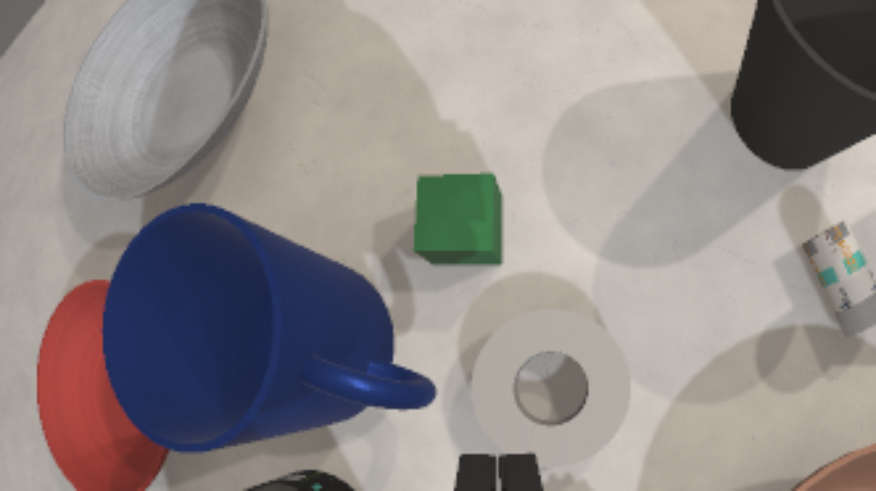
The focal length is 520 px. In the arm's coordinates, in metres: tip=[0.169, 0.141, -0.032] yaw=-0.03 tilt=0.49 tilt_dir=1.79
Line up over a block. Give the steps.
Block: at (457, 220)
Where the gripper would land: (518, 437)
Error right in the image ≈ -0.022 m
Error up in the image ≈ 0.092 m
Image right, in the arm's axes = (cos(yaw), sin(yaw)) = (cos(-0.03), sin(-0.03)) = (1.000, -0.030)
Image up, in the arm's axes = (-sin(yaw), cos(yaw)) = (0.030, 1.000)
Move = error right × image right + error up × image up = -0.022 × (1.000, -0.030) + 0.092 × (0.030, 1.000) = (-0.019, 0.093) m
New position = tip + move = (0.169, 0.141) + (-0.019, 0.093) = (0.150, 0.234) m
Length of the move = √((-0.019)² + 0.093²) = 0.095 m
Already lined up (within 0.02 m)? 0.095 ≥ 0.02, so no
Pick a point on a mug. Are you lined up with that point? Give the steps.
Mug: at (220, 328)
Where the gripper would land: (518, 437)
Error right in the image ≈ -0.141 m
Error up in the image ≈ 0.048 m
Image right, in the arm's axes = (cos(yaw), sin(yaw)) = (cos(-0.03), sin(-0.03)) = (1.000, -0.030)
Image up, in the arm's axes = (-sin(yaw), cos(yaw)) = (0.030, 1.000)
Move = error right × image right + error up × image up = -0.141 × (1.000, -0.030) + 0.048 × (0.030, 1.000) = (-0.140, 0.052) m
New position = tip + move = (0.169, 0.141) + (-0.140, 0.052) = (0.029, 0.193) m
Length of the move = √((-0.140)² + 0.052²) = 0.149 m
Lined up (within 0.02 m)? 0.149 ≥ 0.02, so no
